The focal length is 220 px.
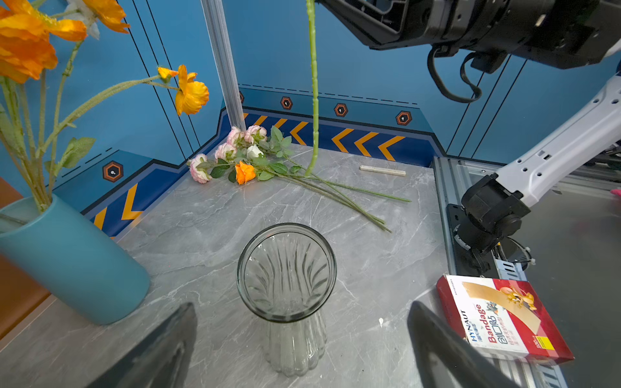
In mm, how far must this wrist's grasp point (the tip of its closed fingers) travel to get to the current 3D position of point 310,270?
150

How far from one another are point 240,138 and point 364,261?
1.715 feet

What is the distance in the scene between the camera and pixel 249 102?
32.65 inches

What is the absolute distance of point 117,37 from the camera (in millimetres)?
463

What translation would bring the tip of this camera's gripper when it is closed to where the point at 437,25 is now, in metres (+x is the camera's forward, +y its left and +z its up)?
(0.051, -0.091, 0.153)

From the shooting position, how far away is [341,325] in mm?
371

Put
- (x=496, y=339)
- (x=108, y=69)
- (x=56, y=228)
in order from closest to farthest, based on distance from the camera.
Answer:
(x=56, y=228) < (x=496, y=339) < (x=108, y=69)

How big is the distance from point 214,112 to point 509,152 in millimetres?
944

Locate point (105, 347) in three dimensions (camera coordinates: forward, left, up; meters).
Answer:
(0.353, 0.320, -0.240)

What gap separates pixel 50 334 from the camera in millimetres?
367

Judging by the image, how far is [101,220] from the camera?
1.639 feet

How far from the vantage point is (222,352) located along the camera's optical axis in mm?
346

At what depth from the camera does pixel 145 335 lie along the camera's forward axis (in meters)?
0.365

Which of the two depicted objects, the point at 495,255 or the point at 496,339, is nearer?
the point at 496,339

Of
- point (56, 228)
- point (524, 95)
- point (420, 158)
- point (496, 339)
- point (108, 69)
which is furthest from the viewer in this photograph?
point (420, 158)

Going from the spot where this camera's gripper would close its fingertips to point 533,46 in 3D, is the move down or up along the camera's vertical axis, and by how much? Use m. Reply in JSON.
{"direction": "up", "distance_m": 0.171}

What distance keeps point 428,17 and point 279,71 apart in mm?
651

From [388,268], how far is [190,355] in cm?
42.4

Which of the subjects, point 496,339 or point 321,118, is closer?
point 496,339

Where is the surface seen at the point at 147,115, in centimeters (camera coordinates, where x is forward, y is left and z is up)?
(55.5, 39.5, 17.7)

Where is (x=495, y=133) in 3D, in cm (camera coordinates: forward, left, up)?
(61.7, -54.8, 14.9)

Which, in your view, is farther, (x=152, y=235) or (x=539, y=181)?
(x=152, y=235)

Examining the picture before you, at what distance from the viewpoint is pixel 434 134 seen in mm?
671

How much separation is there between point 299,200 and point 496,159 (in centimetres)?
61.3

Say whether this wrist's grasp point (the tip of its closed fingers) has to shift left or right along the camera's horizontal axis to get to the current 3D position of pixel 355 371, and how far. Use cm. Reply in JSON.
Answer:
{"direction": "right", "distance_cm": 8.0}

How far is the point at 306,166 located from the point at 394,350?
477 millimetres

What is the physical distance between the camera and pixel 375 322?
0.372 metres
